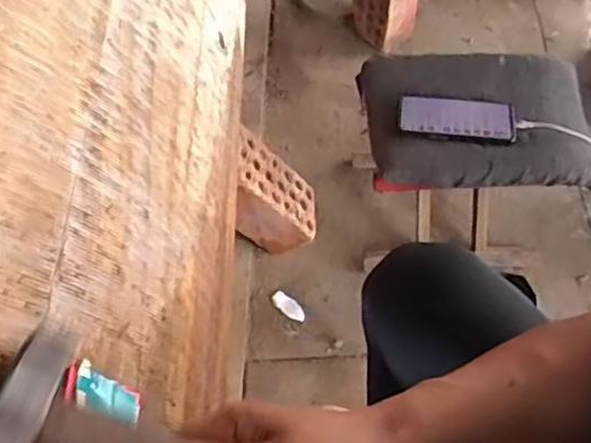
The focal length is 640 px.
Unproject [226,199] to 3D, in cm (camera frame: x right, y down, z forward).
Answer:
(-6.3, -2.0, 58.6)

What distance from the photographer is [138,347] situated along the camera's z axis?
0.40 metres

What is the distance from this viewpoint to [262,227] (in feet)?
3.31

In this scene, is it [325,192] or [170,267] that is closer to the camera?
[170,267]

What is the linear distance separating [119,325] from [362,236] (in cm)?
74.0

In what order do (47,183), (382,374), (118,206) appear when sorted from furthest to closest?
(382,374) > (118,206) > (47,183)

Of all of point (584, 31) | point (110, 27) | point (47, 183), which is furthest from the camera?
point (584, 31)

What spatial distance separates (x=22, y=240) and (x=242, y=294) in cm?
71.8

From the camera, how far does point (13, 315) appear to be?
0.34 meters

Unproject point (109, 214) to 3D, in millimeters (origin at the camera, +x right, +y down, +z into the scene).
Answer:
(-119, -5, 418)

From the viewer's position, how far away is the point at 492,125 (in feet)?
2.90

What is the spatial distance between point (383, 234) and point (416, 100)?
0.944 feet

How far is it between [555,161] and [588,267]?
0.30 meters

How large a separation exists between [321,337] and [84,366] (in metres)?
0.67

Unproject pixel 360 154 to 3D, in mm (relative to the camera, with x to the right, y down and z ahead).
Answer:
(119, -124, 1169)

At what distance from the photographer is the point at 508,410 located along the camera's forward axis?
1.282 feet

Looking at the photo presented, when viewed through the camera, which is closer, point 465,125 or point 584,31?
point 465,125

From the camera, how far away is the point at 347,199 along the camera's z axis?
114.0 centimetres

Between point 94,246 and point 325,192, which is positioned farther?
point 325,192

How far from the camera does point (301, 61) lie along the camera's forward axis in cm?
130.0

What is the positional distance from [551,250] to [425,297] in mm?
592

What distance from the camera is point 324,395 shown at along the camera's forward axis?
3.158 ft

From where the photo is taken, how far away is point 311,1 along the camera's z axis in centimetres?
138.3
